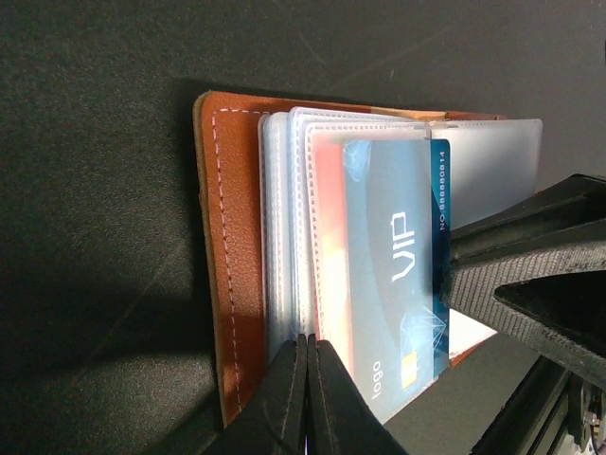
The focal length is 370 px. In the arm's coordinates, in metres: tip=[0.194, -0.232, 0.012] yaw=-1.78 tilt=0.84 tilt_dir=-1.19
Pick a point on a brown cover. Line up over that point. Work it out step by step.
Brown cover: at (225, 118)
Where the gripper would land: (283, 349)
Offset right in the image ~ -0.022 m
Offset up in the image ~ 0.058 m
Image right, in the arm's axes = (cos(yaw), sin(yaw)) = (cos(-1.78), sin(-1.78)) = (-0.208, -0.978)
Image up, in the arm's axes = (-sin(yaw), cos(yaw)) = (0.978, -0.208)
Move = offset right * image right + offset up * image up = -0.022 * (-0.208, -0.978) + 0.058 * (0.978, -0.208) = (0.061, 0.009) m
Goal = tip + move = (0.194, -0.232) + (0.061, 0.009) = (0.255, -0.223) m
Distance to move = sqrt(0.061**2 + 0.009**2) = 0.062 m
Lined up before the move (within 0.02 m)? 0.062 >= 0.02, so no
